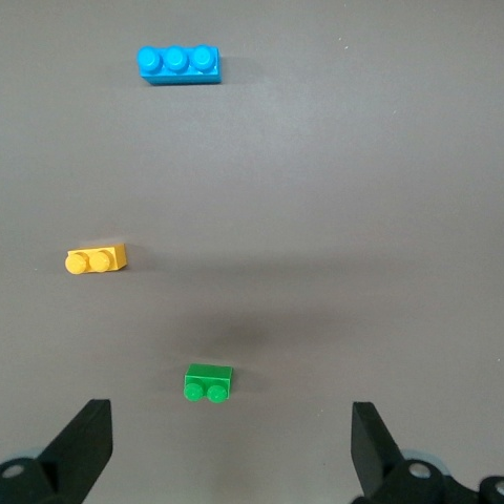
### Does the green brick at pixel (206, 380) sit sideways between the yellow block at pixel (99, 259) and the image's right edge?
Yes

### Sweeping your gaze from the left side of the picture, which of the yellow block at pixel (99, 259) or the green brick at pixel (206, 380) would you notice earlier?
The yellow block

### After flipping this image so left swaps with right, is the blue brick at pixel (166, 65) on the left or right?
Right

